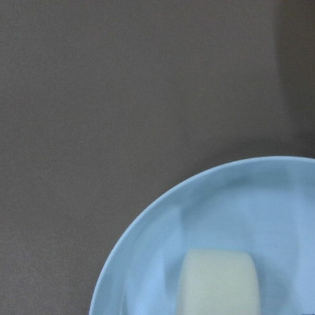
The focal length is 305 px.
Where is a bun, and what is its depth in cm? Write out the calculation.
Location: (216, 283)
Endpoints: (180, 282), (257, 282)
Size in pixels = 257 - 180 = 77 px
Real size ~ 3.5 cm
Distance from the camera = focal length * real size / size in pixels = 305 * 3.5 / 77 = 13.9 cm
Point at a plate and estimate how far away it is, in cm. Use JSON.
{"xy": [299, 223], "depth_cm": 16.0}
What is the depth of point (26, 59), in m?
0.16
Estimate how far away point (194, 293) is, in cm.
13.0
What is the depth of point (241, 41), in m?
0.16
